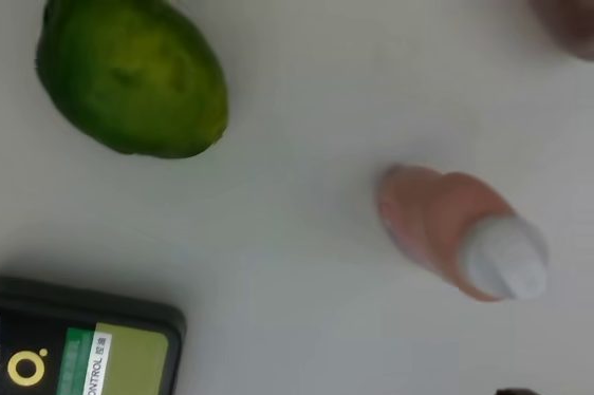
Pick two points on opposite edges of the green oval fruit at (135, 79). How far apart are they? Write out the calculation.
Physical size ≈ 7.9 cm
Opposite edges: (39, 79), (225, 79)
Size in pixels = 225 − 39 = 186 px
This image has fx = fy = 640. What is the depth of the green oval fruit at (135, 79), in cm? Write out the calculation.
Distance = focal length × physical size ÷ size in pixels = 640 × 7.9 ÷ 186 = 27.2 cm
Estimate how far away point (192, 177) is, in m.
0.323
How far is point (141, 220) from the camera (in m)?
0.326
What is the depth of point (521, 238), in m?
0.218
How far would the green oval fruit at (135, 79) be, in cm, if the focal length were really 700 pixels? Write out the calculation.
Distance = focal length × physical size ÷ size in pixels = 700 × 7.9 ÷ 186 = 29.7 cm
